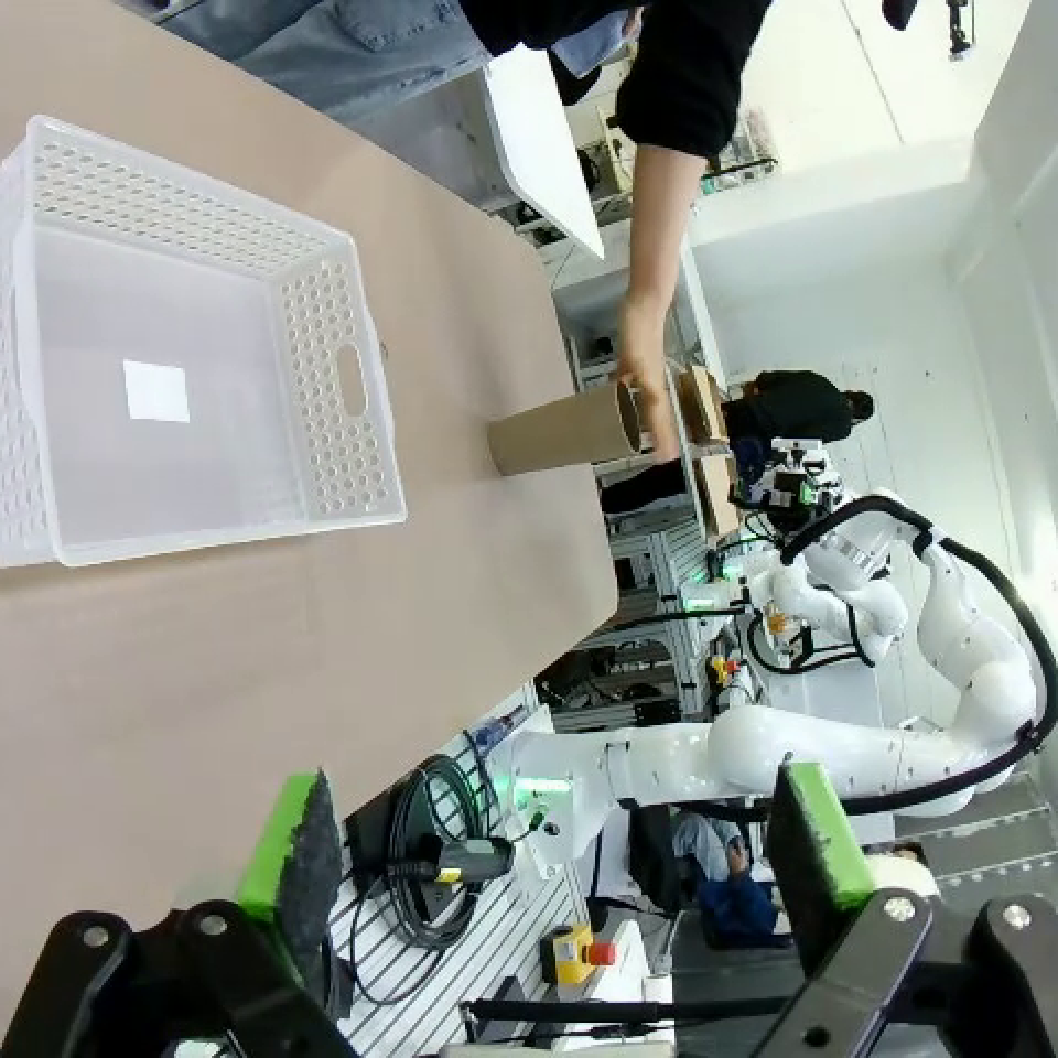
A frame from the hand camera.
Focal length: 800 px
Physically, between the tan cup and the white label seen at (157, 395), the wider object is the tan cup.
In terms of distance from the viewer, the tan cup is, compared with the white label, farther.
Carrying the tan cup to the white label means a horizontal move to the left in the frame.
